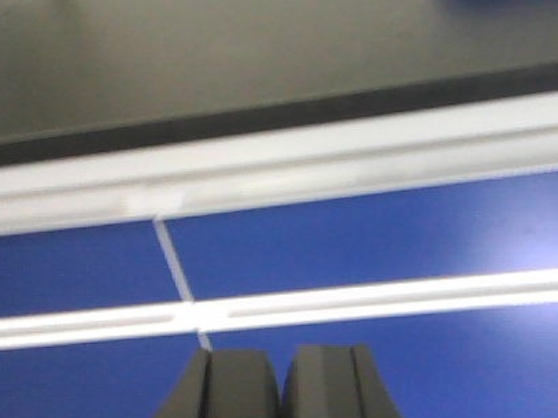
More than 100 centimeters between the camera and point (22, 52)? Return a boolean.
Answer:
false
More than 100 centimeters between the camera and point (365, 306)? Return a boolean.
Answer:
false
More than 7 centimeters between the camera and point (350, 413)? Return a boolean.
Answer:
true
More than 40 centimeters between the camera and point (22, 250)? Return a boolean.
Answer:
true
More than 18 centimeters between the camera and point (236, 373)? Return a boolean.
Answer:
false
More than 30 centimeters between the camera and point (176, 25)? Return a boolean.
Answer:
true
